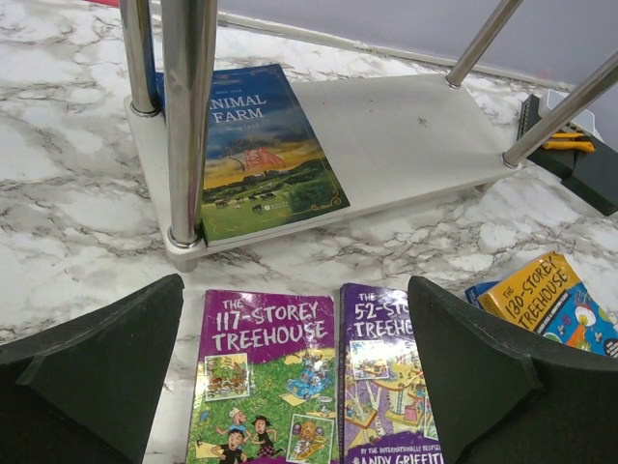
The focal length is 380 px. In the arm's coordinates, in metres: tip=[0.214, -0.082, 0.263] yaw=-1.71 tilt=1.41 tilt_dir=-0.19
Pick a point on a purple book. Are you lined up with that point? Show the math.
Purple book: pixel (384, 408)
Where the gripper would land if lowered straight down: (233, 382)
Offset right in the picture ≈ 0.150 m
Offset up in the picture ≈ -0.017 m
Picture right, in the arm's axes = (cos(yaw), sin(yaw)) = (cos(-1.71), sin(-1.71)) = (-0.139, -0.990)
Picture up, in the arm's axes = (-sin(yaw), cos(yaw)) = (0.990, -0.139)
Move = offset right × picture right + offset up × picture up = 0.150 × (-0.139, -0.990) + (-0.017) × (0.990, -0.139) = (-0.038, -0.146) m
Goal = tip + move = (0.214, -0.082) + (-0.038, -0.146) = (0.176, -0.228) m
Length of the move = √((-0.038)² + (-0.146)²) = 0.151 m
Lined up (within 0.02 m)? 0.151 ≥ 0.02, so no
